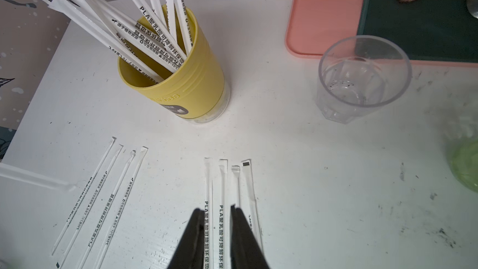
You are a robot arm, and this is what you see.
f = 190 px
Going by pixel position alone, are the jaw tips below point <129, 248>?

no

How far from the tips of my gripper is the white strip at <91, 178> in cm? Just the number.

40.6

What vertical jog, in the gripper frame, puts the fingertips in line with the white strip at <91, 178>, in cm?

20.7 down

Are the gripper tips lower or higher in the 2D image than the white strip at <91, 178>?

lower

